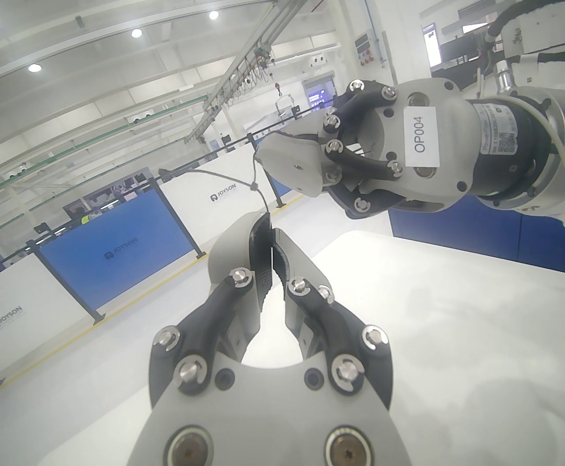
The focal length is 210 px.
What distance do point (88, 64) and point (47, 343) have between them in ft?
14.893

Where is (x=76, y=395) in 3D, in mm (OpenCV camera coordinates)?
(-1601, 1309, 1535)

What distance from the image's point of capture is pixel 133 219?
2.583 metres

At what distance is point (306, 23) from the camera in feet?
14.295

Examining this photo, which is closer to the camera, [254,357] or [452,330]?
[452,330]

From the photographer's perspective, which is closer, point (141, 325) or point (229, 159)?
point (141, 325)

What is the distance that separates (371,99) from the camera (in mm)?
116

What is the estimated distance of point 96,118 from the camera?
13.461 ft

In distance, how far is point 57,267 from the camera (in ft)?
7.523

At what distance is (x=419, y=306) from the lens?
370 millimetres

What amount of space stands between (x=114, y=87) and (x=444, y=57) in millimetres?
7022

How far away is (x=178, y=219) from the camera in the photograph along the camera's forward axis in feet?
9.358

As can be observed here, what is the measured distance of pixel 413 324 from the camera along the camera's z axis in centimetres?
34.8

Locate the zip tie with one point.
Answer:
(253, 185)

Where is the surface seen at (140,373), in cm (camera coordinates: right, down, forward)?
(-99.7, 104.6, 150.3)

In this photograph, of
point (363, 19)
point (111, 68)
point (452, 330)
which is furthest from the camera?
point (111, 68)

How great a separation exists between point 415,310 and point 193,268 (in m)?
2.758

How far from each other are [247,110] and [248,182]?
2.942 m
